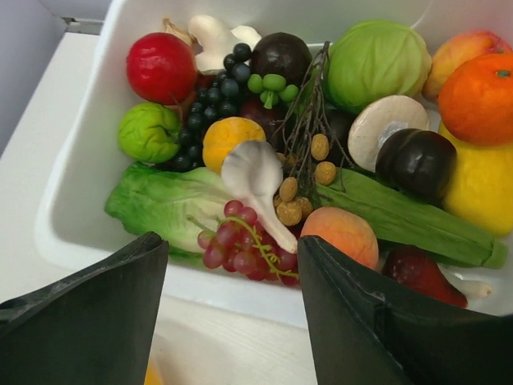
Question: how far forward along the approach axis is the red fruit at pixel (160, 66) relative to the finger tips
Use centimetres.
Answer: 24.1 centimetres

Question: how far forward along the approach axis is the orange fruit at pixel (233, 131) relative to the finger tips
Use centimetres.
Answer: 16.7 centimetres

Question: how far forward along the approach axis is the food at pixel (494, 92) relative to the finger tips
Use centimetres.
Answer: 14.8 centimetres

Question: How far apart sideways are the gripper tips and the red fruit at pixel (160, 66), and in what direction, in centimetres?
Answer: left: 7.3 centimetres

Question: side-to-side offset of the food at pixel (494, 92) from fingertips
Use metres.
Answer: right: 0.197 metres

